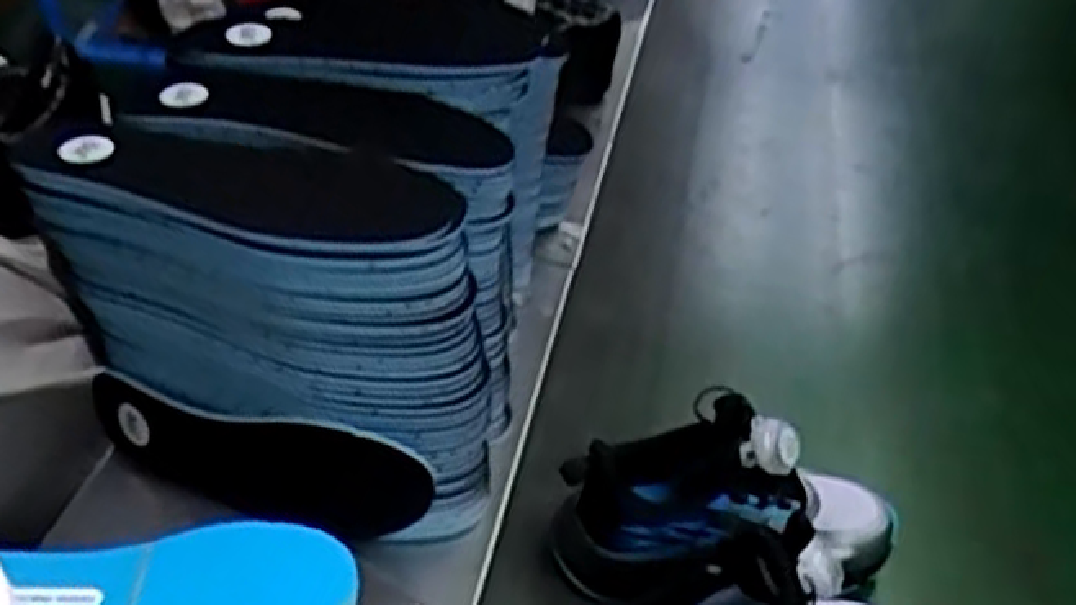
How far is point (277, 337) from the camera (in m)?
0.59
